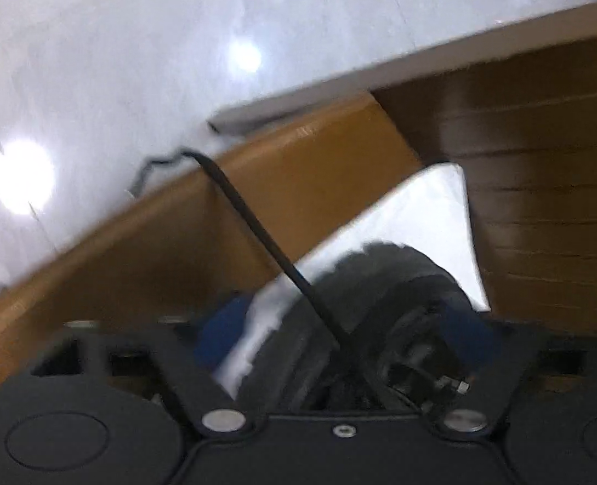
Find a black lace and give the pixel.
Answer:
(256, 220)

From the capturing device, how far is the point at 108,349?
0.088 meters

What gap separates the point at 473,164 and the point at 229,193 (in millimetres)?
170

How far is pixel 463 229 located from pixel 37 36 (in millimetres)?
623

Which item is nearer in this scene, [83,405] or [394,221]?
[83,405]

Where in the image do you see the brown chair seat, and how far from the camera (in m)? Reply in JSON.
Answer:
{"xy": [256, 193], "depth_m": 0.201}

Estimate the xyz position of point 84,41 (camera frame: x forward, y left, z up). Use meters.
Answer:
(0.511, 0.337, 0.292)

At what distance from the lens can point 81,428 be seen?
57 millimetres

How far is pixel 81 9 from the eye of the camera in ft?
1.660

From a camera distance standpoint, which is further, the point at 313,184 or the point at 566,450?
the point at 313,184

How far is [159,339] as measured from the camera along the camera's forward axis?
0.091 metres

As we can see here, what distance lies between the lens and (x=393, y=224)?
0.821 feet

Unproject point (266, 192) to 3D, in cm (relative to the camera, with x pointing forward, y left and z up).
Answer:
(20.5, 1.6, 2.5)

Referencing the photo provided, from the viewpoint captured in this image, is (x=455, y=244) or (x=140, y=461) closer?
(x=140, y=461)

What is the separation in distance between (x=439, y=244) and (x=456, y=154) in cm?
6.4

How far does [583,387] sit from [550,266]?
0.230 metres

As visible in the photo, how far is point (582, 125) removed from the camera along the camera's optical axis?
0.195 meters

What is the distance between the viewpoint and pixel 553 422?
5.2 centimetres

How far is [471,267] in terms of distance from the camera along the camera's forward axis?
29.0cm

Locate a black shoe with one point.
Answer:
[388,291]
